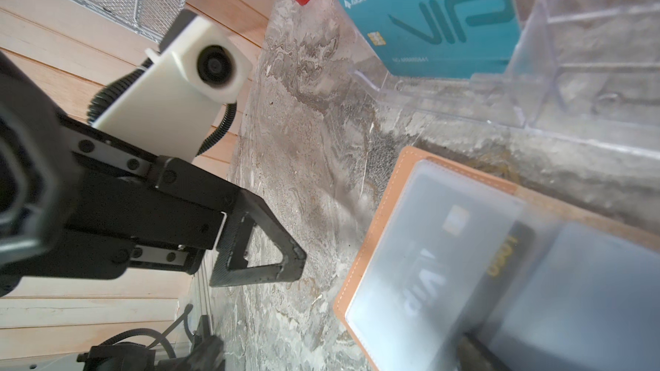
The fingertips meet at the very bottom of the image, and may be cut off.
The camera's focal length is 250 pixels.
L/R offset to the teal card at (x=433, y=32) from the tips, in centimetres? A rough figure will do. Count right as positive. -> 4
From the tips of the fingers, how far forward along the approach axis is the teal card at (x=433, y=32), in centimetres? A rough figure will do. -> 6
